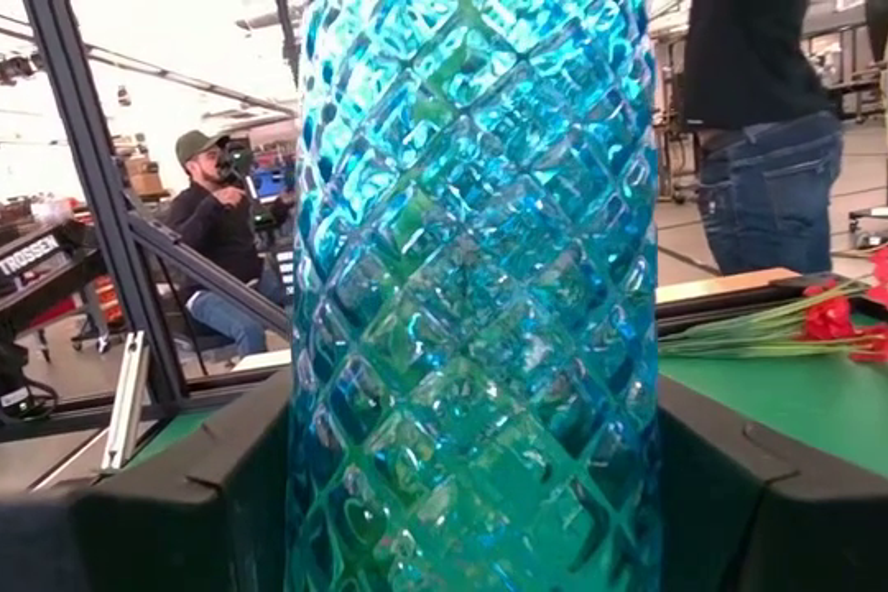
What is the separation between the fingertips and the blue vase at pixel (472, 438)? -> 0.030 metres
